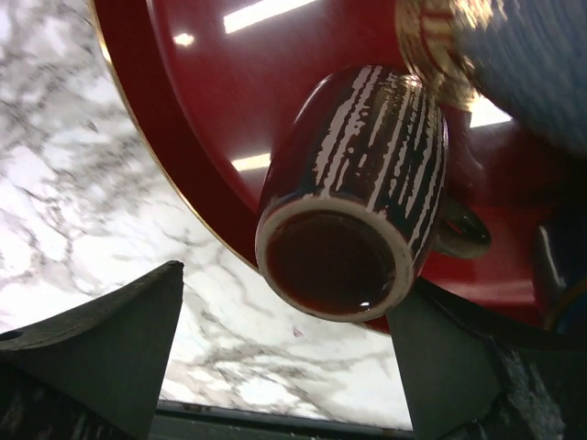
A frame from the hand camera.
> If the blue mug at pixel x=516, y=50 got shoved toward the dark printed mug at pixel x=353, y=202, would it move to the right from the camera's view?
No
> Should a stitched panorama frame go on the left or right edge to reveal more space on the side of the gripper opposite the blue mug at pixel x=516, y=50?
Left
